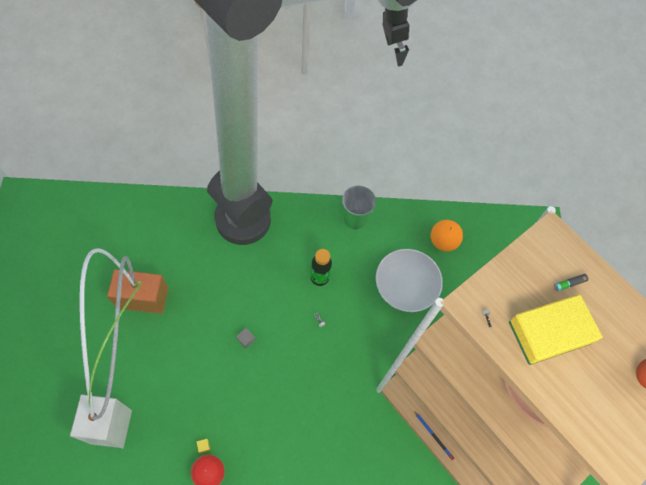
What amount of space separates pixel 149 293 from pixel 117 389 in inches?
7.97

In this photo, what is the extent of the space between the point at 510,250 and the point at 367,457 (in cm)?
60.5

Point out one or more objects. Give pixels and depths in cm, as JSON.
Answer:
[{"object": "bottle", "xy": [320, 267], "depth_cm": 126.9}, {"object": "cup", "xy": [358, 204], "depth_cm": 141.6}, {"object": "bowl", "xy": [408, 280], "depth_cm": 136.7}, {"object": "battery", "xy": [571, 282], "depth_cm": 77.2}]

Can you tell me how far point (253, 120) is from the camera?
1044 millimetres

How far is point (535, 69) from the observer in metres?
2.726

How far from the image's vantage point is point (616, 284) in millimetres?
786

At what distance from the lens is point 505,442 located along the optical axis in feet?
2.859

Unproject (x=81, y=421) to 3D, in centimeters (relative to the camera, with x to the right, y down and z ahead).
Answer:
(-42.5, 31.6, 108.5)

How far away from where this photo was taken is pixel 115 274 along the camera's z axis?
125.5 cm

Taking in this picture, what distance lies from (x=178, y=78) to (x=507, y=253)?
211.4 cm

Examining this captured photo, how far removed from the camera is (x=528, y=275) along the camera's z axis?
785 mm

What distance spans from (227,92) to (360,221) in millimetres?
503

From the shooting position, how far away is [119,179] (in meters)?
2.384

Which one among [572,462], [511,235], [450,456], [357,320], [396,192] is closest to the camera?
[572,462]

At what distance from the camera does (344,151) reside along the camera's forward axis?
249.3cm

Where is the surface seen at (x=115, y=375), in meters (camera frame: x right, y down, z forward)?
(-0.421, 0.270, 1.250)

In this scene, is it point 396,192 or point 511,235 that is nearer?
point 511,235

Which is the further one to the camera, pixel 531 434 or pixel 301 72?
pixel 301 72
